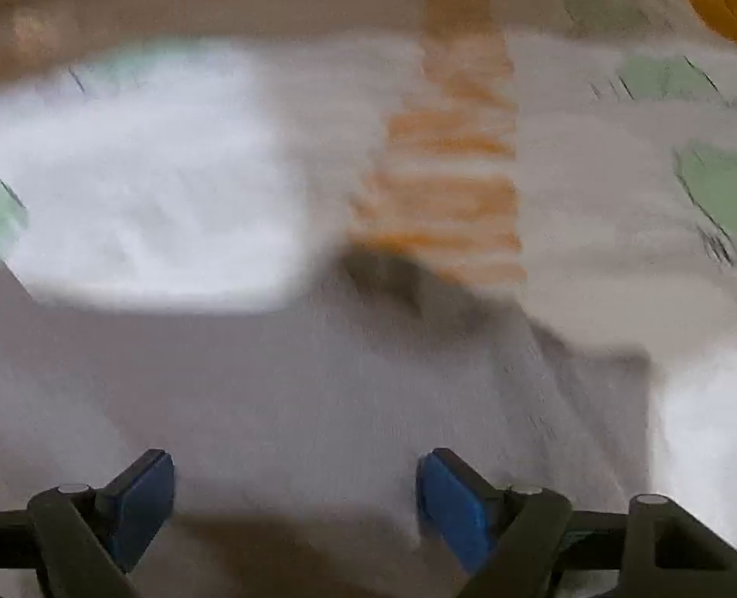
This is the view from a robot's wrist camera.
### Judging from the image, how far is the point at (355, 62) from the point at (402, 65) in millimeters?
50

### i need the depth for the point at (355, 62)
(in millimeters)
564

### I want the one farther from the camera, the point at (457, 123) or the point at (54, 164).
point at (54, 164)

### Which of these is closer to the viewer: the point at (269, 138) or the point at (402, 65)?
point at (269, 138)

